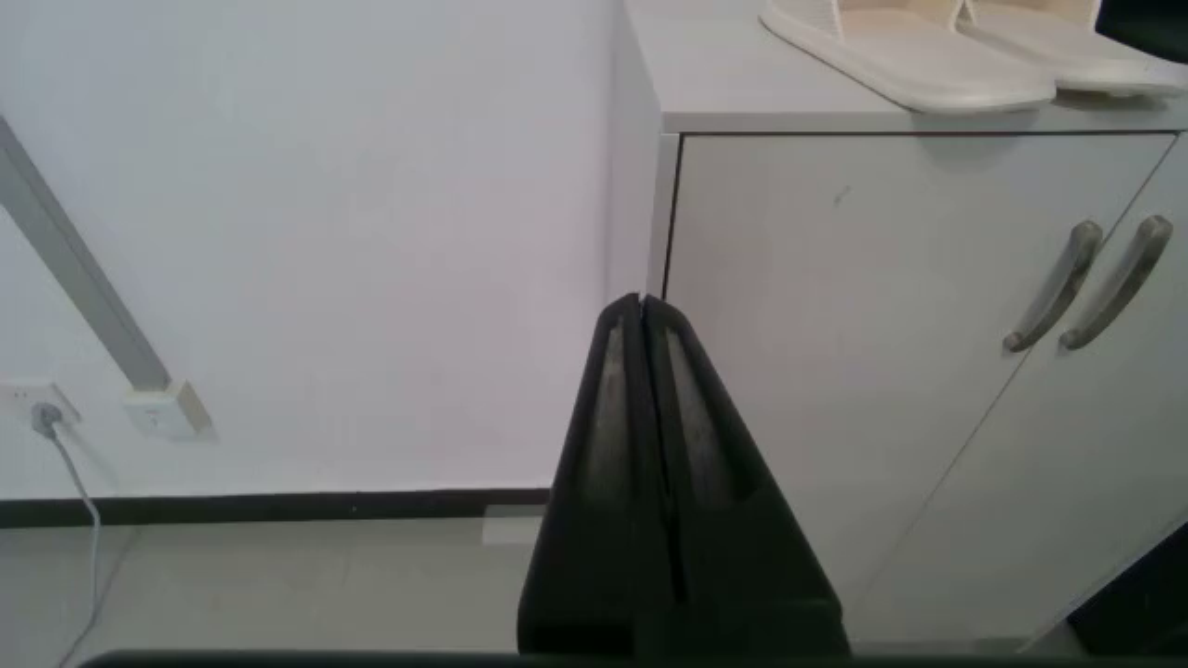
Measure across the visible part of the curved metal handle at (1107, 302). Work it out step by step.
Real size ≈ 7.8 cm
Opposite edges: (1074, 349), (1165, 221)
Size in the image = √((1165 - 1074)² + (349 - 221)²) = 157 px
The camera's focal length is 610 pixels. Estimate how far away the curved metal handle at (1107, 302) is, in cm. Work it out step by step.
Distance from the camera = focal length · real size / size in the image = 610 · 7.8 / 157 = 30.3 cm
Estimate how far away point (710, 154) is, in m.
0.250
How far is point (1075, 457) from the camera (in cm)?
41.7
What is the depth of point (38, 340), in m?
0.610
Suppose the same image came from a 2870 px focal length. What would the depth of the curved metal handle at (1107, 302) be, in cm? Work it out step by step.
Distance from the camera = focal length · real size / size in the image = 2870 · 7.8 / 157 = 142.6 cm
